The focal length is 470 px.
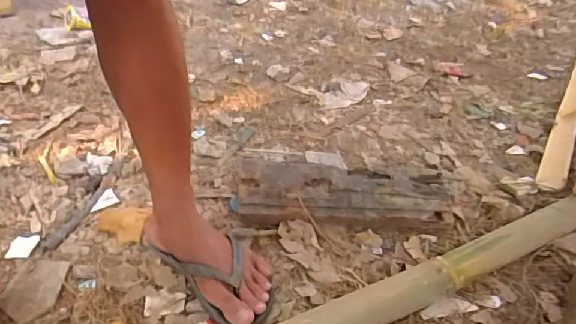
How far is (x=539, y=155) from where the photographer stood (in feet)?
3.486

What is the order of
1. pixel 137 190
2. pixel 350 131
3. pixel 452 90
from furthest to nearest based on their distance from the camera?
pixel 452 90, pixel 350 131, pixel 137 190

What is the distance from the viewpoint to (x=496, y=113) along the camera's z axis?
1.257 meters

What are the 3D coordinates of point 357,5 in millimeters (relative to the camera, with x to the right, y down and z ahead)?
(277, -619, 1878)

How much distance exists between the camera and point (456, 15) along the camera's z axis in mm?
1897

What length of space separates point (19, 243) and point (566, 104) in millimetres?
1265

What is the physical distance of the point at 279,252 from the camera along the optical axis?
0.788m

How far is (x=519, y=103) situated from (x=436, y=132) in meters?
0.301

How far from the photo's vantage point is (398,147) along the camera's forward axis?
1.078 meters

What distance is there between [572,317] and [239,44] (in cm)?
117.8

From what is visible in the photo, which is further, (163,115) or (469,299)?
(469,299)

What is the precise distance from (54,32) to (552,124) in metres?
1.459

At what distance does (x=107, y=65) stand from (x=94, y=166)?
15.72 inches

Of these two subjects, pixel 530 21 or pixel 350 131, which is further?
pixel 530 21

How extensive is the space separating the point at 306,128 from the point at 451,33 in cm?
90.5

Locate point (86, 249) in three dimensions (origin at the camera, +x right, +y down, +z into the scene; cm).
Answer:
(-33.1, 14.3, 77.7)

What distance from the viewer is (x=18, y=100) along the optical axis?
114.0 centimetres

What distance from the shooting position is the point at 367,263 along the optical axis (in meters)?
0.777

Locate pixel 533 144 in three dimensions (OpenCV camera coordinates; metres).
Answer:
(0.582, -0.041, 1.126)

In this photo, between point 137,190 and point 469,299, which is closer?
point 469,299

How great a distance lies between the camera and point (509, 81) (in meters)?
1.427

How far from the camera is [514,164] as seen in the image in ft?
3.531

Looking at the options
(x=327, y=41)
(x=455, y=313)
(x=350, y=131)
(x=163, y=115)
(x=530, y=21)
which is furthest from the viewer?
(x=530, y=21)
